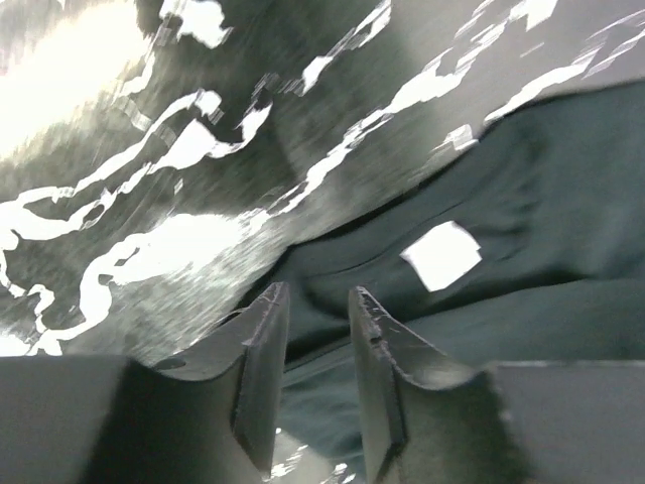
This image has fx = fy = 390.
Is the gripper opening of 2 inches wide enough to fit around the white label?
Yes
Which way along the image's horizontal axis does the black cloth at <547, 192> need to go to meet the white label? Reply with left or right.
left
